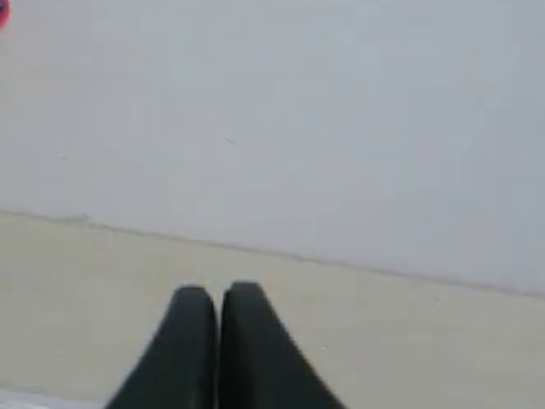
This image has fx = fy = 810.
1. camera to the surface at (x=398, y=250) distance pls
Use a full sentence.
In this image, the depth of the surface at (x=398, y=250) is roughly 69.9 cm.
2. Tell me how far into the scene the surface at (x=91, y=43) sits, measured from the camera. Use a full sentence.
From the lens, the surface at (x=91, y=43) is about 62.4 cm away.
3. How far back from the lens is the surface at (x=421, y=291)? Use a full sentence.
Along the camera's viewing axis, the surface at (x=421, y=291) is 70.1 cm out.
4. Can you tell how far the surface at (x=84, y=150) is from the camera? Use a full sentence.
The range from the camera to the surface at (x=84, y=150) is 67.9 cm.
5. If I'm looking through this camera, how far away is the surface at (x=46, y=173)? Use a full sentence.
The distance between the lens and the surface at (x=46, y=173) is 69.7 cm.
